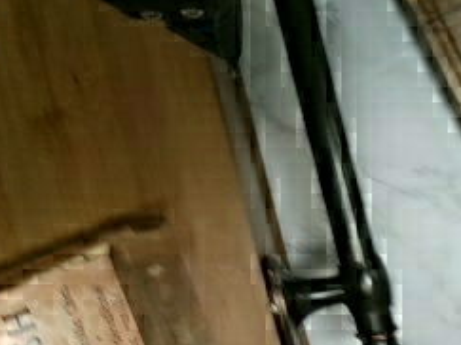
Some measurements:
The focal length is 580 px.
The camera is 40.4 centimeters above the countertop.
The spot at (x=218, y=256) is 12.9 centimeters above the countertop.
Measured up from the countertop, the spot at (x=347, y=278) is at 8.4 centimeters.
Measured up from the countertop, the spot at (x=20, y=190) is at 13.0 centimeters.
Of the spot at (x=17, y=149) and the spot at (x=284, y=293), the spot at (x=284, y=293) is lower.
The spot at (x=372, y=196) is 0.0 centimeters above the countertop.
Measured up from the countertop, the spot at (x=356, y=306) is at 8.5 centimeters.
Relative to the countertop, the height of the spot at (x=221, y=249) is 12.9 centimeters.
